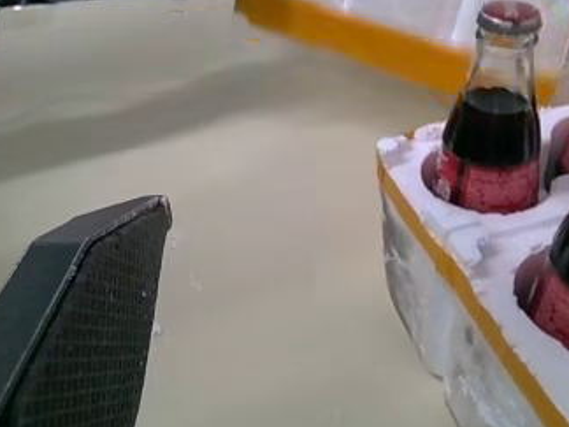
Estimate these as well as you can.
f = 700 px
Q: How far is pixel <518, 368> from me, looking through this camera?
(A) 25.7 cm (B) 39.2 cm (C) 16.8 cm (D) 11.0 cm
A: (A)
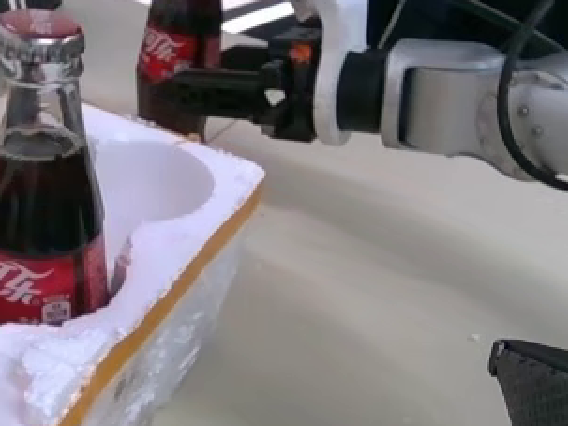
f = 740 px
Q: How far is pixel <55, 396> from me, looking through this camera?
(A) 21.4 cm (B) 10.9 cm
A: (A)
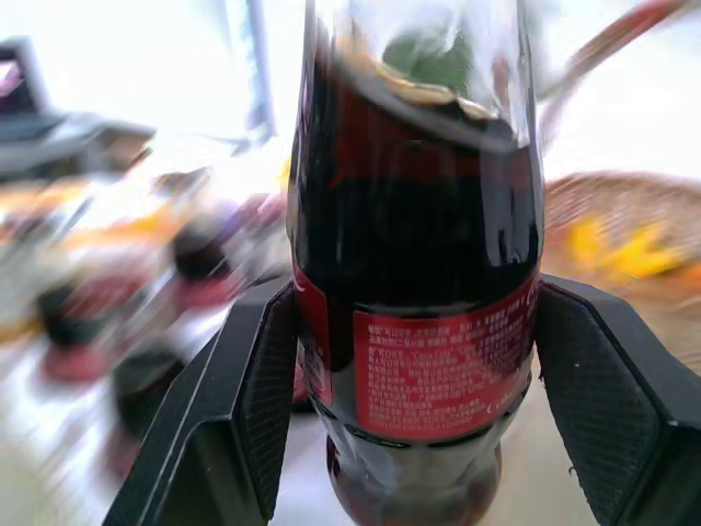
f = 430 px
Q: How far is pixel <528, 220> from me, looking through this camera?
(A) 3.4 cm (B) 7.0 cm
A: (B)
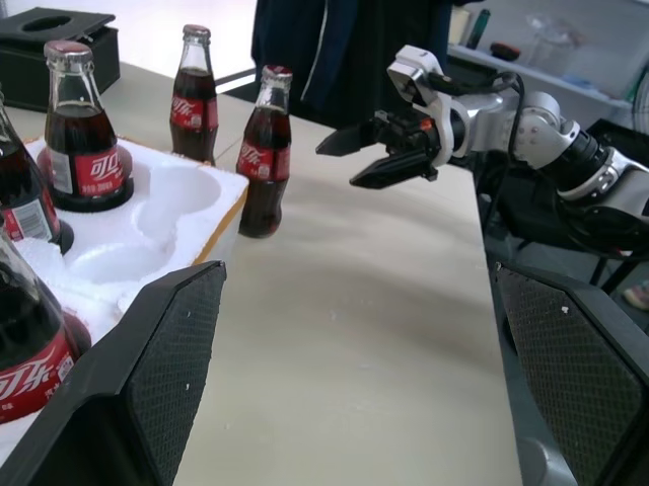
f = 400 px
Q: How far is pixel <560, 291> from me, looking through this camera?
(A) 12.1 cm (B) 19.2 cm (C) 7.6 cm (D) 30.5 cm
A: (C)
